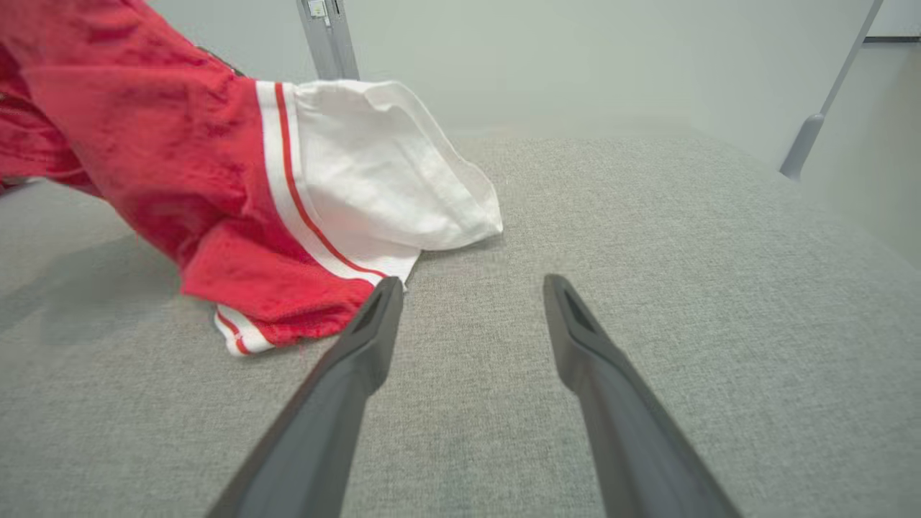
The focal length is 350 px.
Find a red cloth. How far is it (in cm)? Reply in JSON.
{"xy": [132, 121], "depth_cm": 15.3}
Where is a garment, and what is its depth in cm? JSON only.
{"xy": [292, 184], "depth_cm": 17.6}
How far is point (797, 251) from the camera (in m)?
0.223
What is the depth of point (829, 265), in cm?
21.4
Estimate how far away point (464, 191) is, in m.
0.215
